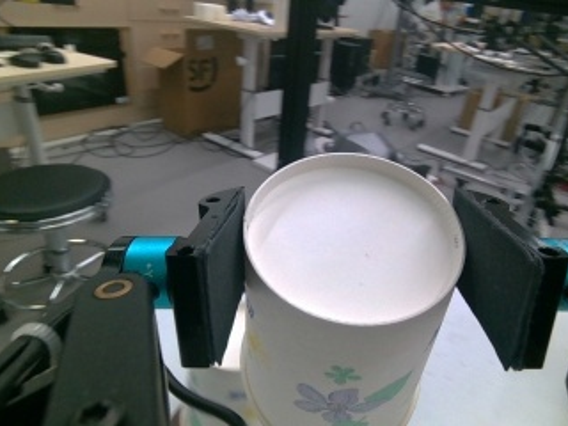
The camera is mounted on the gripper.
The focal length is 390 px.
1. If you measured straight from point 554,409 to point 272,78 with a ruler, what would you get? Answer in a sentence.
I'd say 226 centimeters.
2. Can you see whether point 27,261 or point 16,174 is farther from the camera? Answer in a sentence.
Point 27,261 is further.
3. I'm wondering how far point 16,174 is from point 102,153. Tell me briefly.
About 123 centimeters, straight-line.
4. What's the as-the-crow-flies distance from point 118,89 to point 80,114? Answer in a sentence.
It comes to 28 centimeters.
